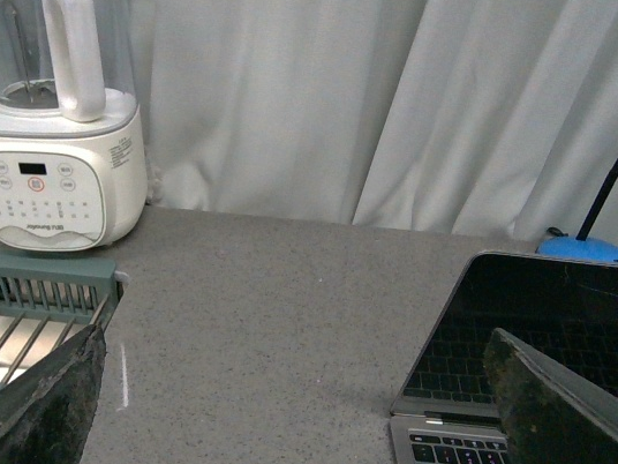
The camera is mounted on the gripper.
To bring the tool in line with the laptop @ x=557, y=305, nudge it right.
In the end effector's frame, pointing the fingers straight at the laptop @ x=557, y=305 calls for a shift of 0.191 m to the right and 0.109 m down.
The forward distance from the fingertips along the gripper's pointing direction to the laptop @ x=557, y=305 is 0.162 m.
